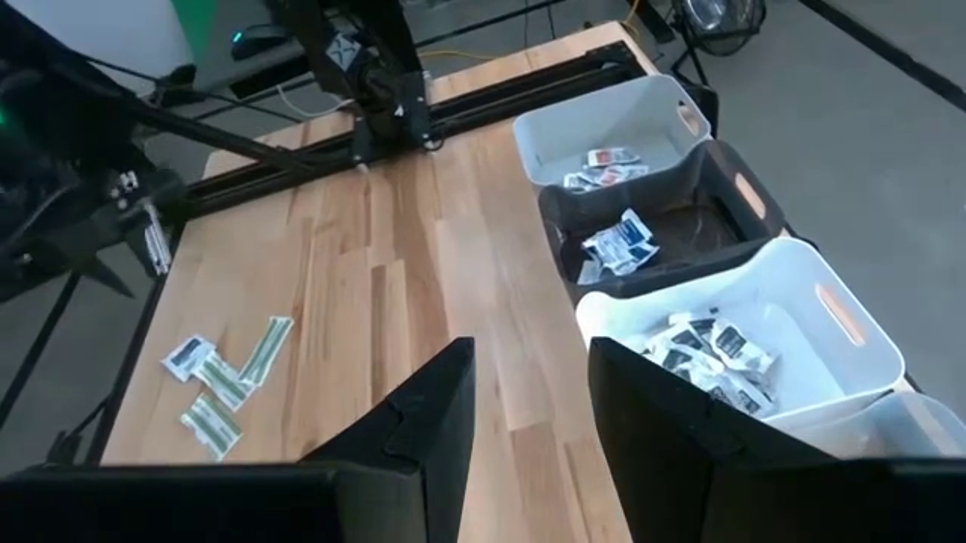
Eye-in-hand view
you're the gripper. is the white bin at (782, 296) less than 20 centimetres from your fingertips? Reply YES or NO.
=> NO.
